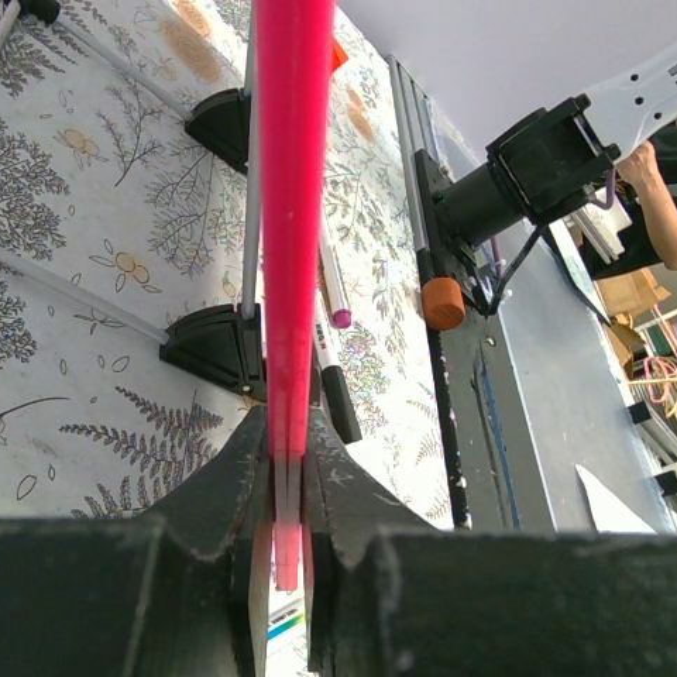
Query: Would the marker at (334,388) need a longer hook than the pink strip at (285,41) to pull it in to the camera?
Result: Yes
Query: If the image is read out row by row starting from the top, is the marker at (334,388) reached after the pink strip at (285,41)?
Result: Yes
